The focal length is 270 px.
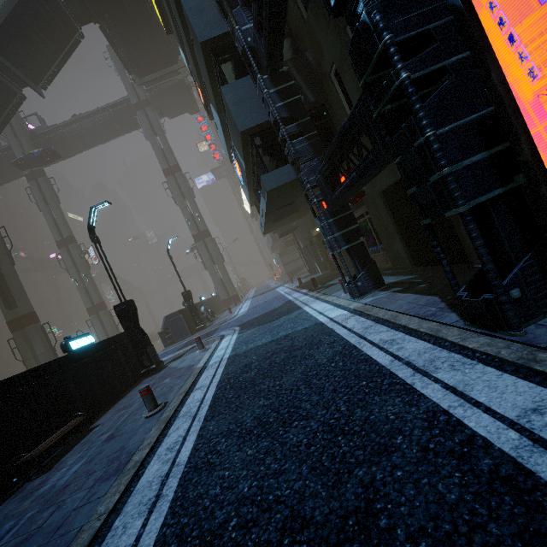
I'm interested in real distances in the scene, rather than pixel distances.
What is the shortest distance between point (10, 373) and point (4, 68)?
64.7 meters

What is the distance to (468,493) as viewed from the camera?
1.66 m

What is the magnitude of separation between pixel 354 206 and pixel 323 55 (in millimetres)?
4807

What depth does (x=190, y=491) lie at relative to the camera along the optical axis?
2.83m

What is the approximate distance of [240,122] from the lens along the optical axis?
27.7 ft

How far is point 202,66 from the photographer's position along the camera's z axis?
10273mm

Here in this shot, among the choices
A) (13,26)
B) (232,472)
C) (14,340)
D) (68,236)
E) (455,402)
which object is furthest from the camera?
(68,236)

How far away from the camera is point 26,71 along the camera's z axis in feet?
68.6

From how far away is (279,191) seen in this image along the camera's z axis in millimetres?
9125

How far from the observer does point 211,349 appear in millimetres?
10070

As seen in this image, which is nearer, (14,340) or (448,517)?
(448,517)

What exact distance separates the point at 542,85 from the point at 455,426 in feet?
14.7

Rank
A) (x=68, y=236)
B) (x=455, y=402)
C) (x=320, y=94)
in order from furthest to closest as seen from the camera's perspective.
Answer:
(x=68, y=236) > (x=320, y=94) > (x=455, y=402)

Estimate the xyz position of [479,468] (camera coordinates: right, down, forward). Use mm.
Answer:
(1331, 1265, 1771)

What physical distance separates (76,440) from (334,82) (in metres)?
11.7

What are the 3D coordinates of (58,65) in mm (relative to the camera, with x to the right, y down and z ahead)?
(-17696, -17133, 22516)

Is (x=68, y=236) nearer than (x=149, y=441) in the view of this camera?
No

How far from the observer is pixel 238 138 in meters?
9.36

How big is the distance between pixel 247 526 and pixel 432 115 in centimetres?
417

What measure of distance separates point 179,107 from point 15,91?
21.5m

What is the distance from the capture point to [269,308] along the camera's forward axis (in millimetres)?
14742

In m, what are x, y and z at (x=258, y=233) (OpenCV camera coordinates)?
(-4.26, -11.31, 77.81)

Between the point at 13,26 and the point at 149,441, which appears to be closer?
the point at 149,441
